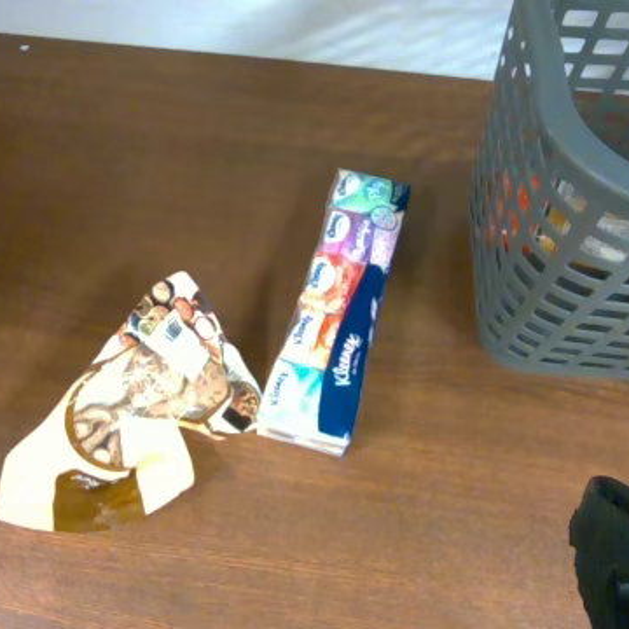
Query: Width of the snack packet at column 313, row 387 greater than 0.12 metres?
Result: nope
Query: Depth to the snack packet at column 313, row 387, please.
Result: 0.441 metres
